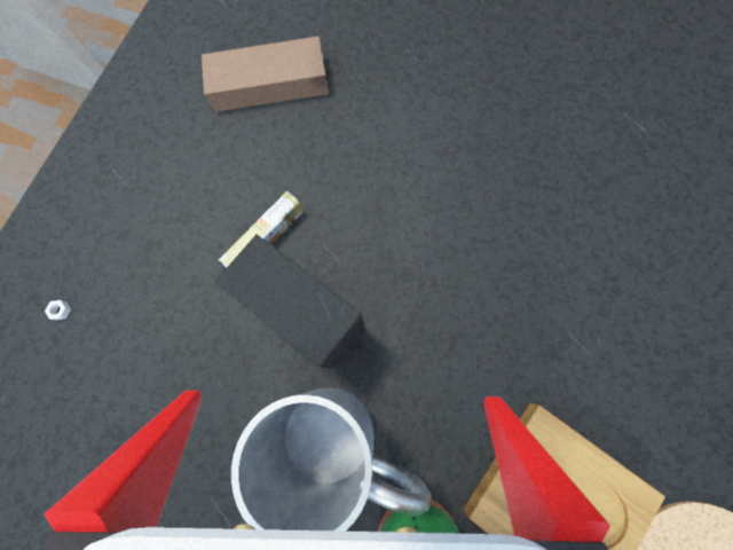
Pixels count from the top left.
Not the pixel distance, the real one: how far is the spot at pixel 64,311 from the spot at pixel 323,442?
22.3 cm
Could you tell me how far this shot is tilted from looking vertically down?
14°
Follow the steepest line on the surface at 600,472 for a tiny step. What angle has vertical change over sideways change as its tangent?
0°
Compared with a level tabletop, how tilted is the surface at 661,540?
0°
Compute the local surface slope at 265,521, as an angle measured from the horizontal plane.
89°
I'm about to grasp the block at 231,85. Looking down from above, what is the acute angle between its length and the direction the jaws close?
10°
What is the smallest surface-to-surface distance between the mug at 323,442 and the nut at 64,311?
19.1 cm
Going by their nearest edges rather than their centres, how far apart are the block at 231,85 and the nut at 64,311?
19.9 cm
